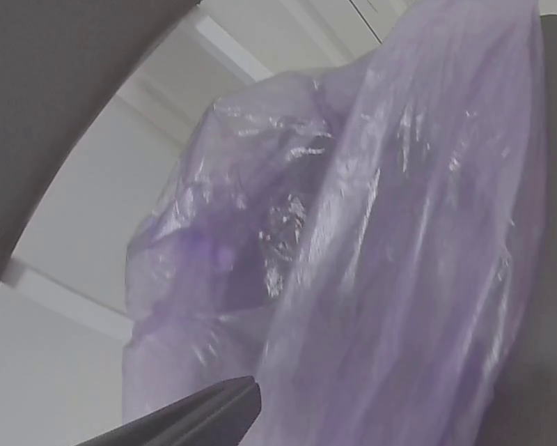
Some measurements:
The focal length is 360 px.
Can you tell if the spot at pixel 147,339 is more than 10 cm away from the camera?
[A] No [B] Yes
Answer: [B] Yes
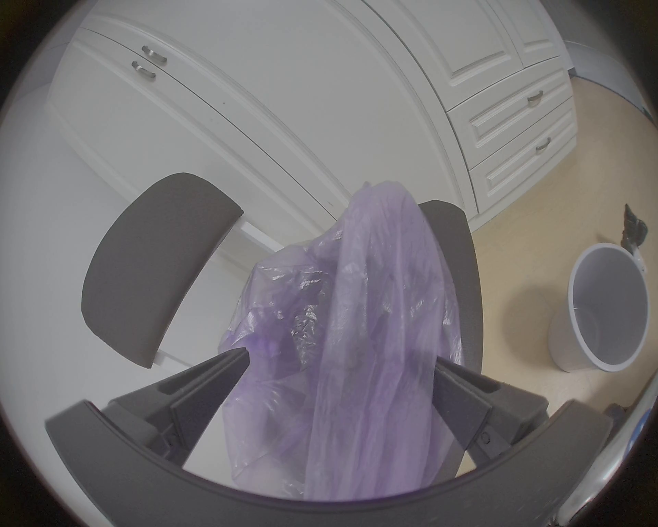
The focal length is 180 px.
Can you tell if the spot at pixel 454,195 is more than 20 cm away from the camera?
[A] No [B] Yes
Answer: [B] Yes
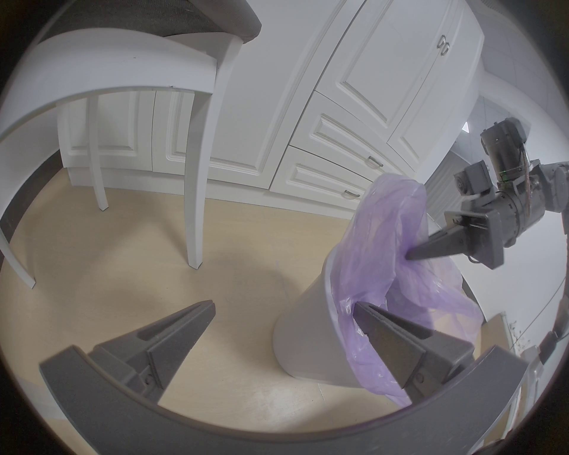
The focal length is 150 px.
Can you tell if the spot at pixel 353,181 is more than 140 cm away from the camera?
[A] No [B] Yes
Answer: [A] No
